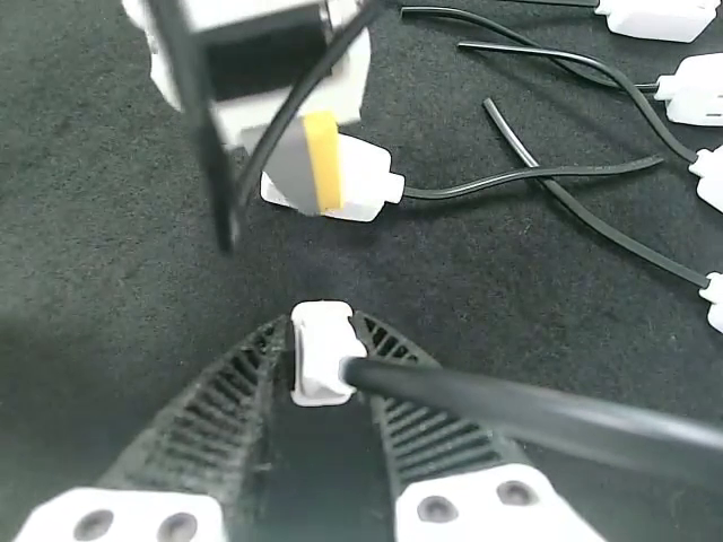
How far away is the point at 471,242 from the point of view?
216 mm

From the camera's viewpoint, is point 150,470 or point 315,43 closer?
point 150,470

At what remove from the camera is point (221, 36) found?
0.105m

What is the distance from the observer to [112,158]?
213 mm

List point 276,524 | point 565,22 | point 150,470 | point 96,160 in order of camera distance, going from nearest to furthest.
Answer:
point 150,470 → point 276,524 → point 96,160 → point 565,22

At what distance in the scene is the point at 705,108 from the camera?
0.236 m

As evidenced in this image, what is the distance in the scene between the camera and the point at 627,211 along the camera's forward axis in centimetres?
22.9

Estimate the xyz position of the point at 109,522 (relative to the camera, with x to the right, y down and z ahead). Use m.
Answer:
(-0.036, 0.037, 0.074)

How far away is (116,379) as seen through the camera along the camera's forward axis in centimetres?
18.2

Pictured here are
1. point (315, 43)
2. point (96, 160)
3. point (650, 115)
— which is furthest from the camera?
point (650, 115)

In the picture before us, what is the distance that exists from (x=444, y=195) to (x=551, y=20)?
12.4 cm

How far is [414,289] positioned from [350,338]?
8.9 cm

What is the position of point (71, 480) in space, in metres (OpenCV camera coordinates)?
(-0.094, 0.072, 0.170)

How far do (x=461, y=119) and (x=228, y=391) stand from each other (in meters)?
0.180

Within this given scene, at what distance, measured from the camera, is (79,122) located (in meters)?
0.217

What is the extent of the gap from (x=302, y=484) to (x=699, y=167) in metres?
0.218

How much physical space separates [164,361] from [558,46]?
236 mm

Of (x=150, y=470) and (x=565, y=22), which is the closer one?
(x=150, y=470)

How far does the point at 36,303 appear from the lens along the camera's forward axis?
18.9 centimetres

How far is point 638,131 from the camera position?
24.6cm

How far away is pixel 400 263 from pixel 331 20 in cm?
11.5

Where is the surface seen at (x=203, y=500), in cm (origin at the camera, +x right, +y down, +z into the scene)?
(-2.2, 3.5, 7.6)

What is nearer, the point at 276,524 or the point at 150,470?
the point at 150,470
